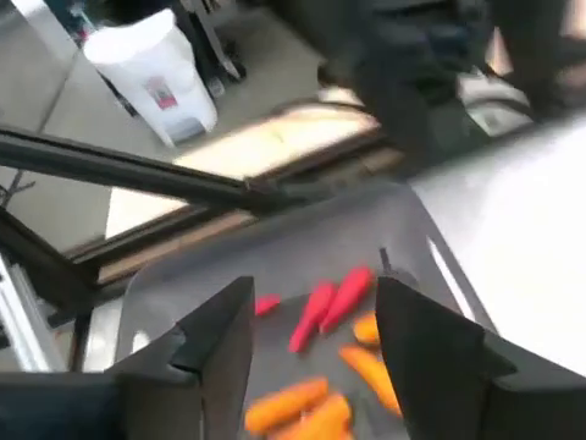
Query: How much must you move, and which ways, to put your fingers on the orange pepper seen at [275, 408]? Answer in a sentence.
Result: The move that takes the tool tip to the orange pepper seen at [275, 408], in its own frame, is 15 mm left, 137 mm down and 91 mm forward.
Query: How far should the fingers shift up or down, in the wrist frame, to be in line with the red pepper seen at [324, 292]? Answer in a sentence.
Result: The up/down move of the end effector in its own frame that lines it up with the red pepper seen at [324, 292] is 94 mm down.
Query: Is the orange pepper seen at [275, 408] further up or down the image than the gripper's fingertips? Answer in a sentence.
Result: The orange pepper seen at [275, 408] is further down in the image.
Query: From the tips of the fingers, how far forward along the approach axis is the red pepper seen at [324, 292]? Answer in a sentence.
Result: The forward distance from the fingertips along the approach axis to the red pepper seen at [324, 292] is 156 mm.
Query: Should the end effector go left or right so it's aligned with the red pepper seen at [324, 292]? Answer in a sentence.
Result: To bring the tool in line with the red pepper seen at [324, 292], nudge it right.
